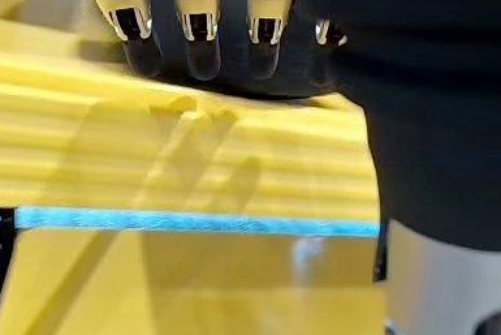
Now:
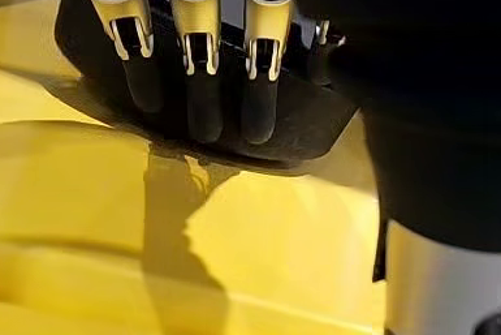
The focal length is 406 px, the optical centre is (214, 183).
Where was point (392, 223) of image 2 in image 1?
on the gripper
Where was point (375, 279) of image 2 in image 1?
on the gripper
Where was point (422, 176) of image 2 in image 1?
on the gripper
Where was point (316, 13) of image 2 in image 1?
on the gripper
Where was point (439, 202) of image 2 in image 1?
on the gripper
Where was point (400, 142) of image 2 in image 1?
on the gripper
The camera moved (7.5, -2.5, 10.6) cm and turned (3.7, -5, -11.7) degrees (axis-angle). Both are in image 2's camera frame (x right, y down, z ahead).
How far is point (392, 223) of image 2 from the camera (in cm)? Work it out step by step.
In image 1: it moves with the camera, so can't triangulate
Depth by eye ~ 6.4 cm
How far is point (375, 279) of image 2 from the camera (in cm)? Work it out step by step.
In image 1: it moves with the camera, so can't triangulate
Depth by eye ~ 7.7 cm
